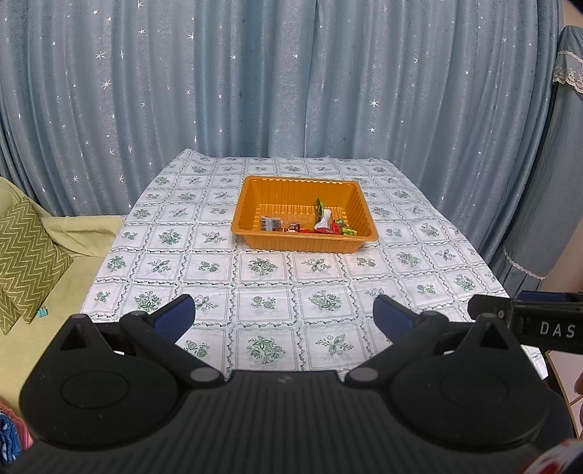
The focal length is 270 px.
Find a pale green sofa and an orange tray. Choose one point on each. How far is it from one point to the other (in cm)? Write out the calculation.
Pale green sofa: at (73, 233), depth ≈ 90.3 cm
Orange tray: at (291, 245), depth ≈ 52.4 cm
Offset in the image plane ≈ 91.5 cm
Depth offset = 90.3 − 52.4 = 37.9 cm
Straight-line distance = √(offset in the image plane² + depth offset²) = √(91.5² + 37.9²) = 99.0 cm
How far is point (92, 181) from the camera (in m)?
0.957
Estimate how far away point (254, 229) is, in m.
0.586
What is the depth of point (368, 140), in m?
0.953
